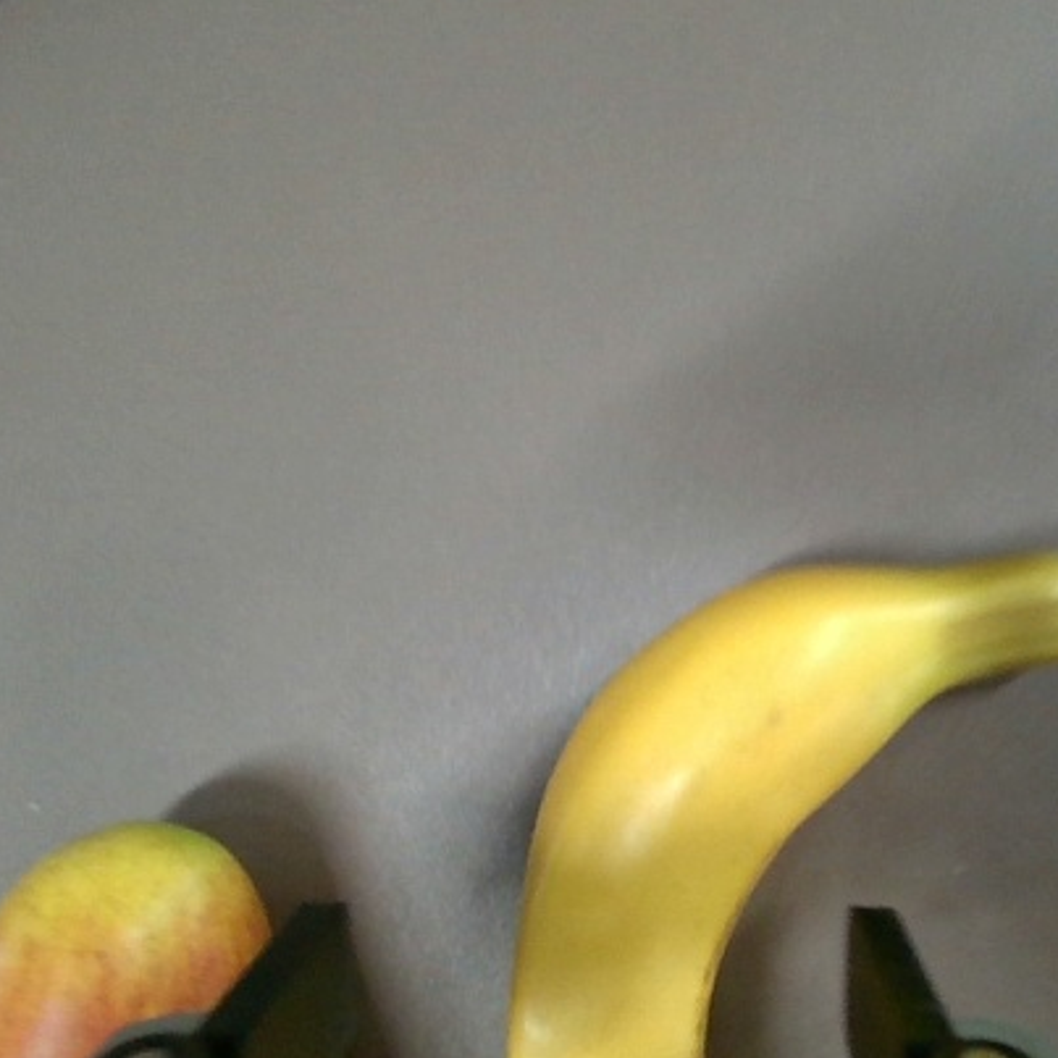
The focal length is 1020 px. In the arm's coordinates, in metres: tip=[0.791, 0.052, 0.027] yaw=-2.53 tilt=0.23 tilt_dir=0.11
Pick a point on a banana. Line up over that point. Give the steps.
Banana: pixel (678, 870)
Spot straight below the gripper: (595, 976)
Error right in the picture ≈ 0.016 m
Error up in the picture ≈ 0.019 m
Picture right, in the arm's axes = (cos(yaw), sin(yaw)) = (cos(-2.53), sin(-2.53)) = (-0.819, -0.574)
Picture up, in the arm's axes = (-sin(yaw), cos(yaw)) = (0.574, -0.819)
Move = error right · picture right + error up · picture up = 0.016 · (-0.819, -0.574) + 0.019 · (0.574, -0.819) = (-0.002, -0.025) m
New position = tip + move = (0.791, 0.052) + (-0.002, -0.025) = (0.789, 0.027) m
Distance to move = √((-0.002)² + (-0.025)²) = 0.025 m
Already lined up (within 0.02 m)? 0.025 ≥ 0.02, so no
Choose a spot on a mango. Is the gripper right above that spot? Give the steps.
Mango: pixel (101, 959)
Spot straight below the gripper: (595, 976)
Error right in the picture ≈ -0.077 m
Error up in the picture ≈ 0.004 m
Picture right, in the arm's axes = (cos(yaw), sin(yaw)) = (cos(-2.53), sin(-2.53)) = (-0.819, -0.574)
Picture up, in the arm's axes = (-sin(yaw), cos(yaw)) = (0.574, -0.819)
Move = error right · picture right + error up · picture up = -0.077 · (-0.819, -0.574) + 0.004 · (0.574, -0.819) = (0.065, 0.041) m
New position = tip + move = (0.791, 0.052) + (0.065, 0.041) = (0.856, 0.093) m
Distance to move = √(0.065² + 0.041²) = 0.077 m
Lined up (within 0.02 m)? 0.077 ≥ 0.02, so no
